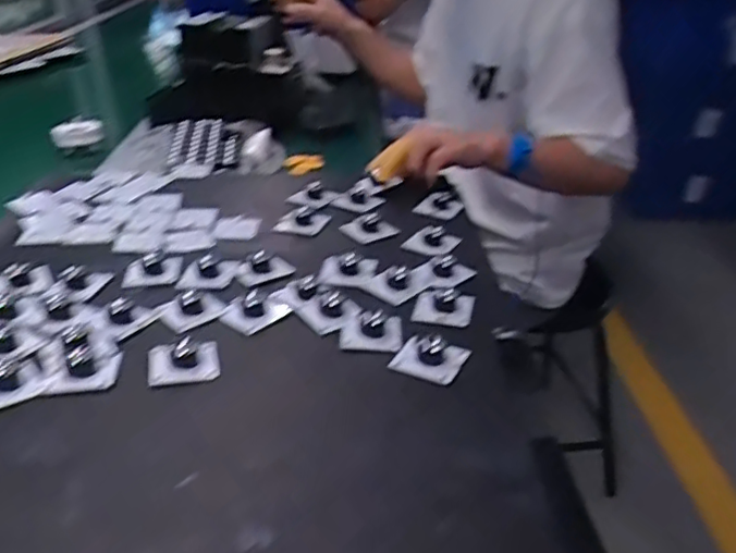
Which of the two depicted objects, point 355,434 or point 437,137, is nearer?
point 355,434

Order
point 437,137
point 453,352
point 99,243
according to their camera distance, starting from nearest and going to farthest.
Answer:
1. point 453,352
2. point 99,243
3. point 437,137

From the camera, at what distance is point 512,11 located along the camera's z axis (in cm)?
88.8

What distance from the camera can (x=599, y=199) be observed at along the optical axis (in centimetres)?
94.4

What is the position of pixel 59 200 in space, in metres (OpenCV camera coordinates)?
(-0.336, -0.082, 0.730)

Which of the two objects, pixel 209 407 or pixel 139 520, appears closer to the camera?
pixel 139 520

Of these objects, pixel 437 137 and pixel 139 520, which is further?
pixel 437 137

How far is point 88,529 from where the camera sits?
0.333 meters

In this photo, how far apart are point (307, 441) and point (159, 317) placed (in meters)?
0.186

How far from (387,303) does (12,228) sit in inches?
15.33

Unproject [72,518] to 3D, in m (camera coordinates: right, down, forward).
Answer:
(-0.149, 0.122, 0.338)

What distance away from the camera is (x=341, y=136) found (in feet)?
3.486

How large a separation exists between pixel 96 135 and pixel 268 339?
0.645m

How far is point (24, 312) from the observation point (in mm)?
509

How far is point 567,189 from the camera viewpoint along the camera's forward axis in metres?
0.988

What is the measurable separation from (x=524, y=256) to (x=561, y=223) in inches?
2.92

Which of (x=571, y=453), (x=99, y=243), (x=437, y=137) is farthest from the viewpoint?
(x=571, y=453)

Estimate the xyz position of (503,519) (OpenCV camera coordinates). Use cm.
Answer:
(7.0, 12.5, 34.6)

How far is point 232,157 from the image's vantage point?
893 millimetres

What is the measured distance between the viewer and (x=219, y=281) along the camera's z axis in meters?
0.571

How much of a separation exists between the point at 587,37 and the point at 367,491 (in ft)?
2.254

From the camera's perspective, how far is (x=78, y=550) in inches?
12.69

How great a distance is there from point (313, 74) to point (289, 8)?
0.551ft
